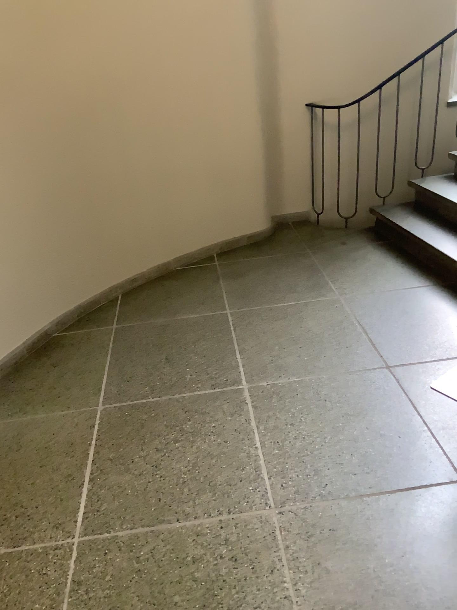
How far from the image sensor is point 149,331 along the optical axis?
2.88 m

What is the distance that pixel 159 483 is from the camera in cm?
188

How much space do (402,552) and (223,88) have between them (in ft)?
9.54

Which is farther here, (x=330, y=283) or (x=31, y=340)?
(x=330, y=283)

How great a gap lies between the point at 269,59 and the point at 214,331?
2.13 m

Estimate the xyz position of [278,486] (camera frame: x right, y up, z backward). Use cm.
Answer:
(18, -68, -182)

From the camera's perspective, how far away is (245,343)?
2.68 m

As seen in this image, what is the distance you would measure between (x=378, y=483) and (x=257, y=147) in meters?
2.64

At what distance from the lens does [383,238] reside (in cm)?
379

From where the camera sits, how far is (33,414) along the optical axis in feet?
7.56

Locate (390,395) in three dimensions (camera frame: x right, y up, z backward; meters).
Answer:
(0.71, -0.42, -2.20)

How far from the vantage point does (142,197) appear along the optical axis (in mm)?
3301

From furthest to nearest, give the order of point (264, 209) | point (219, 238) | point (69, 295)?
point (264, 209)
point (219, 238)
point (69, 295)

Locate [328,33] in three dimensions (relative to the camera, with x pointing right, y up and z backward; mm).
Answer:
(730, 1913, -3650)

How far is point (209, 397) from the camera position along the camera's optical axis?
2.31 m

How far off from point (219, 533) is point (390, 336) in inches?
55.6

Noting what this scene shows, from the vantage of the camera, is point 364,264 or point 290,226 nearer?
point 364,264

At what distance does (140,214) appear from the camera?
333cm

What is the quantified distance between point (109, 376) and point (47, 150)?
4.10 feet

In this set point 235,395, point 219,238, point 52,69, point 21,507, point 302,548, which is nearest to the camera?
point 302,548

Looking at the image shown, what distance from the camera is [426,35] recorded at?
3.74 meters

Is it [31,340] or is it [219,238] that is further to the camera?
[219,238]

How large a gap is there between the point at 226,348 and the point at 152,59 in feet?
5.90
